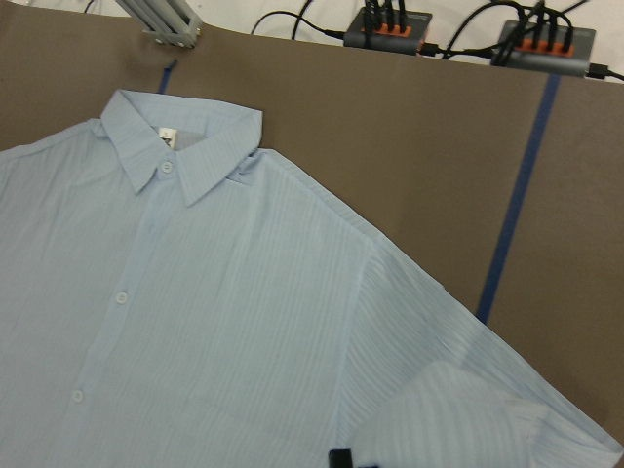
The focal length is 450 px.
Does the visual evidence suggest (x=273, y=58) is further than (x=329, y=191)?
Yes

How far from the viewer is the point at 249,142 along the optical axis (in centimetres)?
46.4

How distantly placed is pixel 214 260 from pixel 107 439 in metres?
0.199

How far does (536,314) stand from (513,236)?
0.211 ft

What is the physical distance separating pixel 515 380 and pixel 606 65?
0.330 metres

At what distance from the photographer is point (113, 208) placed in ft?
1.662

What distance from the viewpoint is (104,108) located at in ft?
1.799

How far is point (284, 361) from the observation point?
0.400m

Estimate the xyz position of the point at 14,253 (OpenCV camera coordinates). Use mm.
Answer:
(-355, 24, 534)

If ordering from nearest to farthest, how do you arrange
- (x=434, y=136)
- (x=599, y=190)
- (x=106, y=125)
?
(x=599, y=190) → (x=434, y=136) → (x=106, y=125)

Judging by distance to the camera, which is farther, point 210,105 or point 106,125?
point 106,125

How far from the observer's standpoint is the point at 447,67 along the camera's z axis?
423 millimetres

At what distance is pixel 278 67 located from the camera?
1.587ft

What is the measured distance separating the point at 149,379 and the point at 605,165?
0.446 meters

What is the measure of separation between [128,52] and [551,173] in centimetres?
49.7

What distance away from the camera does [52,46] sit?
0.606m

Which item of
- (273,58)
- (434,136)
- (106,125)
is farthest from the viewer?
(106,125)

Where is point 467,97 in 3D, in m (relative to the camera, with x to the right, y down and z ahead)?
(0.140, -0.122, 0.410)

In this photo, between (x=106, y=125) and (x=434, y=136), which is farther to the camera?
(x=106, y=125)

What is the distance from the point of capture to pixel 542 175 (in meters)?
0.374

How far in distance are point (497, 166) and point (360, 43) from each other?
0.248 meters

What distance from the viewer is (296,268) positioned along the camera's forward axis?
1.376 feet

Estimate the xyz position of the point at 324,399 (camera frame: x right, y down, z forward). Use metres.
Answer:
(0.009, 0.139, 0.375)
